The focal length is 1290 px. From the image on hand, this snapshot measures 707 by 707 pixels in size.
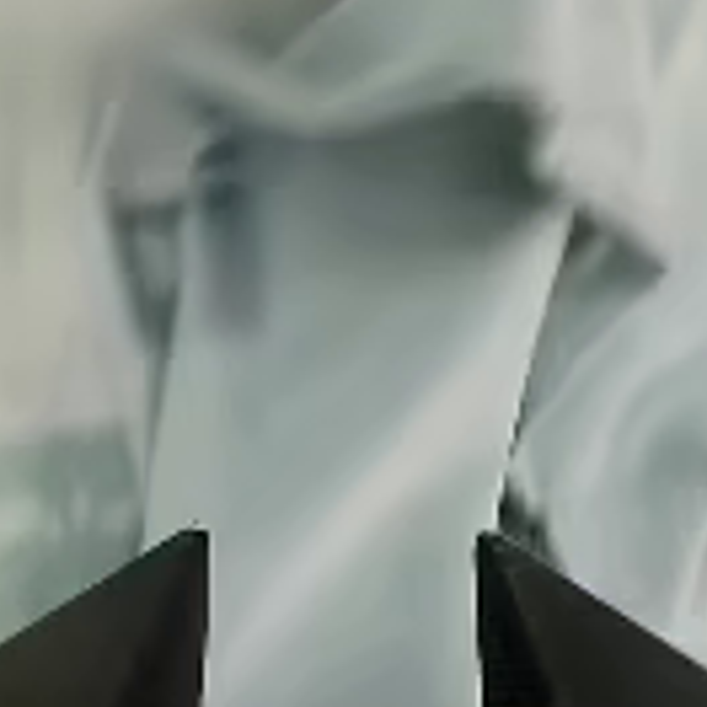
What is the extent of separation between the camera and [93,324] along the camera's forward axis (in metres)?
0.24

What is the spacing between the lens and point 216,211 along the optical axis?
0.25 metres

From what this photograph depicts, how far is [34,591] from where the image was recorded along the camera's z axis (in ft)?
0.82

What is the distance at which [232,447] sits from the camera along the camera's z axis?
0.880 feet

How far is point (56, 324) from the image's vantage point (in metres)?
0.24

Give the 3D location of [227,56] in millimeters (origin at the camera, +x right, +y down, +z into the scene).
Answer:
(-24, -56, 244)

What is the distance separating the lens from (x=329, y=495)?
0.29 metres

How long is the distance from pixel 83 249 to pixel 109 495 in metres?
0.05

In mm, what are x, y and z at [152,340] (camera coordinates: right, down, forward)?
(-39, -3, 250)

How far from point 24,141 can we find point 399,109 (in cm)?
7.9

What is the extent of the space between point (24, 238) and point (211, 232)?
0.125 feet

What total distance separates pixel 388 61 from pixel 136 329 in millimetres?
75

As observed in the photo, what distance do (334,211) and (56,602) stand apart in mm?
97

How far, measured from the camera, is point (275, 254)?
262mm

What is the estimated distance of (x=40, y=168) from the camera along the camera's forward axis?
228mm

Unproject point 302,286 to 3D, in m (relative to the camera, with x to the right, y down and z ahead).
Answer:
(-0.011, -0.014, 0.268)

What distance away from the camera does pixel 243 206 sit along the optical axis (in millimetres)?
255

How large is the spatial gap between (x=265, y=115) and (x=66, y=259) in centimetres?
4.9
